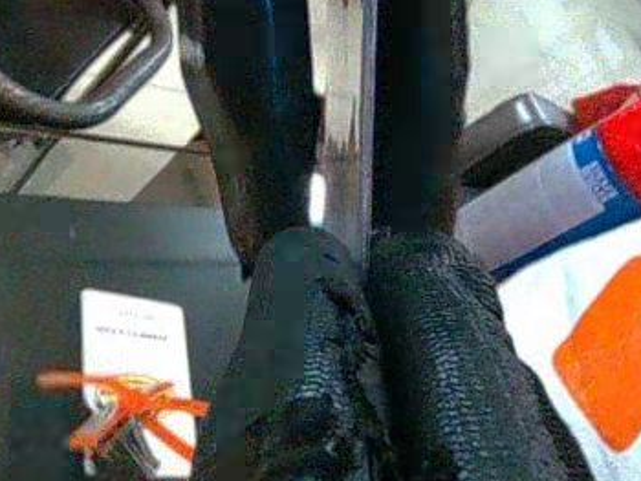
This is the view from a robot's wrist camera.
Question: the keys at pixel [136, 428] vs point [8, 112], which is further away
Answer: point [8, 112]

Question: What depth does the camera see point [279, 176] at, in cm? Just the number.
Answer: 11.5

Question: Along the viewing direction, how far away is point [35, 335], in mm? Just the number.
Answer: 300

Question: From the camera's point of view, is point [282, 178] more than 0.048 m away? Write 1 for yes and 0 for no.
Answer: 1

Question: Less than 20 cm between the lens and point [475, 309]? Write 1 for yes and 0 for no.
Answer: 1

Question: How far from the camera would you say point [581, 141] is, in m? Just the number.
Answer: 0.448

